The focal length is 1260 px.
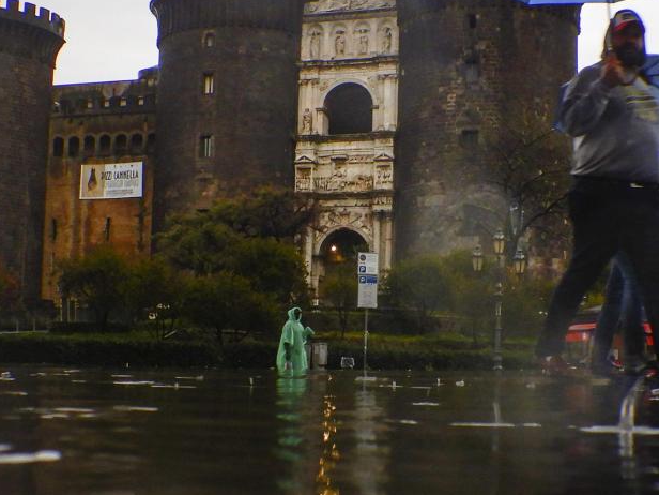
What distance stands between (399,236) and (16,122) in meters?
20.7

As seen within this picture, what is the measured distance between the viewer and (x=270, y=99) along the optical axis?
5901 centimetres

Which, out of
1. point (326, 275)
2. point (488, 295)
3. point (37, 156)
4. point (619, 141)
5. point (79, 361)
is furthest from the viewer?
point (37, 156)

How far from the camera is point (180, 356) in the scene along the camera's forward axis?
29.0 metres

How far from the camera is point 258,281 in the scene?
42443 mm

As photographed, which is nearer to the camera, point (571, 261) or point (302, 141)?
point (571, 261)

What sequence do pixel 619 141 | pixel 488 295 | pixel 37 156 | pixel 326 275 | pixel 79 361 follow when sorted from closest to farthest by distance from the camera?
pixel 619 141 < pixel 79 361 < pixel 488 295 < pixel 326 275 < pixel 37 156

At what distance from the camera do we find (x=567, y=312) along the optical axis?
6.98m

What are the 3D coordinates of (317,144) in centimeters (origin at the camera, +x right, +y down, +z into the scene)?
(-58, -486, 5915)

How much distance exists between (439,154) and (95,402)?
49451 millimetres

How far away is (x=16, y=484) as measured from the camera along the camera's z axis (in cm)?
267

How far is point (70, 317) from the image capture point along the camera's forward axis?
196ft

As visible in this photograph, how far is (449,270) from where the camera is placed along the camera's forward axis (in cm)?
4645

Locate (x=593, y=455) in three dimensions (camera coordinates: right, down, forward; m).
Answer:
(0.75, 0.59, 3.56)

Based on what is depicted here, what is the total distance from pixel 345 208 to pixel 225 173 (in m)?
5.76

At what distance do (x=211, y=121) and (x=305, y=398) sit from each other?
5165 cm

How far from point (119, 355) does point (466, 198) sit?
27.0 metres

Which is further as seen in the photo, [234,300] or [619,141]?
[234,300]

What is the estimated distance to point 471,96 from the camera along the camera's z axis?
54.9m

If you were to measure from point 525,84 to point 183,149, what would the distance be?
16.3 meters

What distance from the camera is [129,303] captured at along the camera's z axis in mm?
44325

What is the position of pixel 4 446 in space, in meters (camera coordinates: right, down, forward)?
(-0.92, 0.56, 3.59)

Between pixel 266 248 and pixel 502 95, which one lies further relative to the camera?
pixel 502 95
